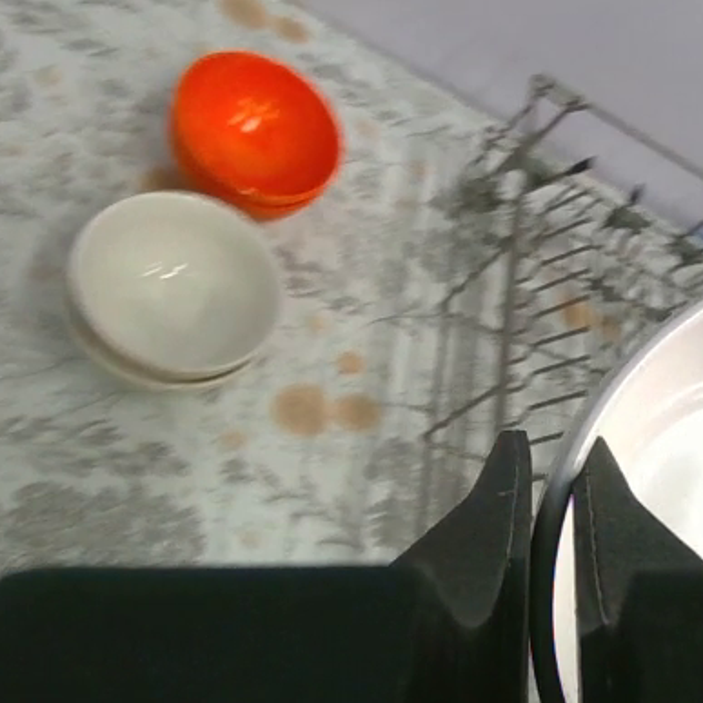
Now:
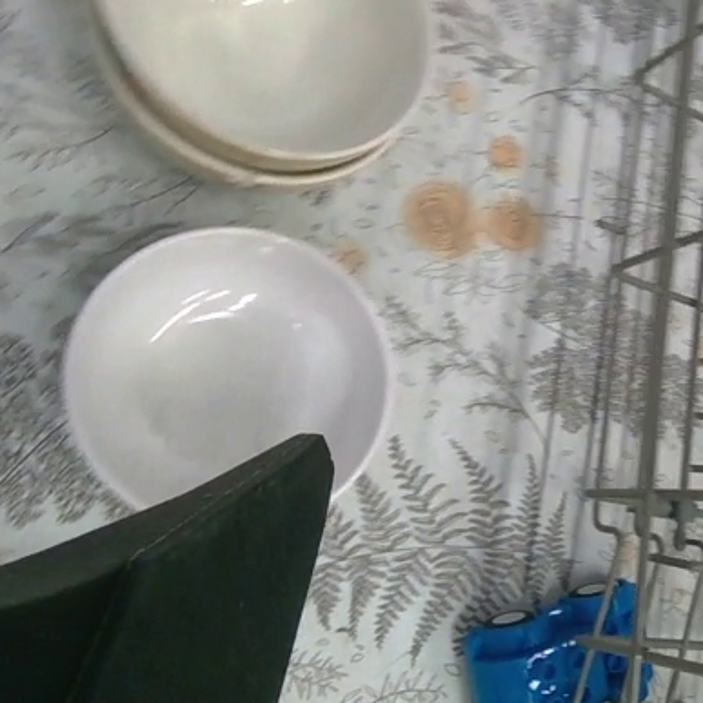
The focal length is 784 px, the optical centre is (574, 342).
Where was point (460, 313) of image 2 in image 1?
[313, 475]
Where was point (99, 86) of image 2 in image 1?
[59, 332]
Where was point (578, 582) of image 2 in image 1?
hidden
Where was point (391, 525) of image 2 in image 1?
hidden
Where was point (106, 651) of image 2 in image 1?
on the gripper
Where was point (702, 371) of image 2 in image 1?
hidden
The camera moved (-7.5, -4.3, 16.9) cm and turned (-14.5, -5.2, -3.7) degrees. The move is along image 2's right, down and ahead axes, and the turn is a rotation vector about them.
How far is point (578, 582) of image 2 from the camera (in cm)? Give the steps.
In image 1: hidden, so can't triangulate
Depth by eye ≈ 40.0 cm
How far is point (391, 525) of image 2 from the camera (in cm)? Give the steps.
In image 1: hidden, so can't triangulate
Depth by eye ≈ 35.2 cm
